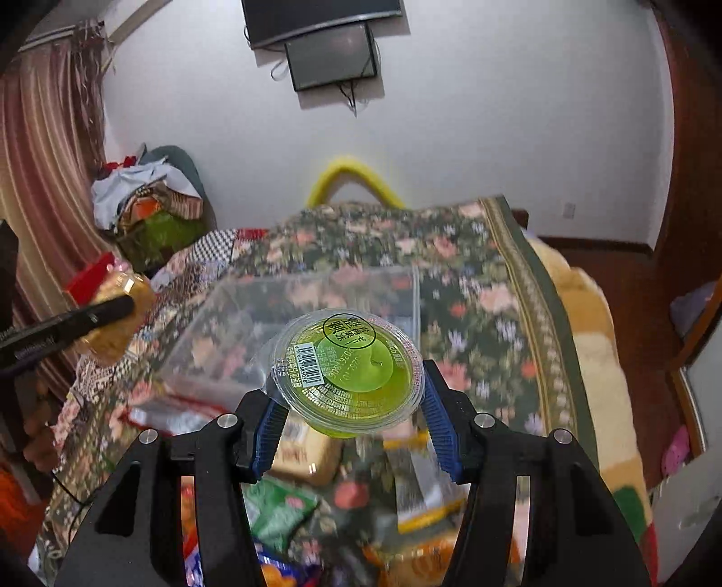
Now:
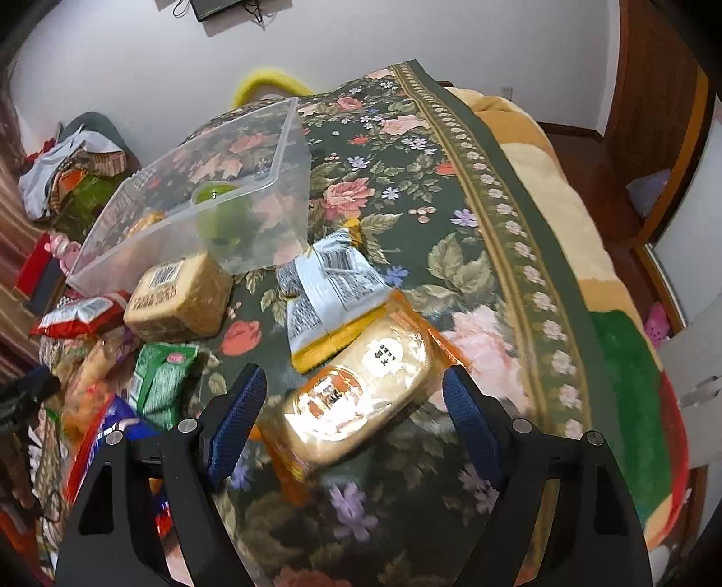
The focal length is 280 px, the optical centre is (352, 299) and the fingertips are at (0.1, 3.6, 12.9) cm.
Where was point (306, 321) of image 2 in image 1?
[411, 499]
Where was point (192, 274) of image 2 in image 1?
[321, 445]
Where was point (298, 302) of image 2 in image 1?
[407, 482]
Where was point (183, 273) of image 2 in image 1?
[311, 440]
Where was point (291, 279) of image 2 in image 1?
[405, 463]
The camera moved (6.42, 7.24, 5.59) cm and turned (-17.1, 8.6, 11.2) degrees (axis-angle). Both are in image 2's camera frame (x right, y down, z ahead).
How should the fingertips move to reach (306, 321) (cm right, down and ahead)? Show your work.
In image 1: (411, 499)
Lens distortion: too large to triangulate
Estimated depth ≈ 14.1 cm
Right of the camera = (x - centre x) · depth / focal length = (306 - 352) · 14.1 / 280 = -2.3 cm
Down from the camera = (y - centre y) · depth / focal length = (321 - 299) · 14.1 / 280 = 1.1 cm
Offset = (right, down, depth) - fingertips = (-2.3, 1.1, 14.1) - (0.1, 3.6, 12.9) = (-2.4, -2.5, 1.2) cm
Would closing now pinch that exact spot? no
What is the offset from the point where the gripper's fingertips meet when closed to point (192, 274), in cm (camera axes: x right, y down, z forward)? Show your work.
In image 1: (321, 445)
Lens distortion: too large to triangulate
Estimated depth ≈ 15.7 cm
Right of the camera ≈ -10.3 cm
Down from the camera ≈ -1.6 cm
Offset = (right, down, depth) - fingertips = (-10.3, -1.6, 15.7) - (0.1, 3.6, 12.9) = (-10.4, -5.2, 2.8) cm
Would closing now pinch that exact spot? no
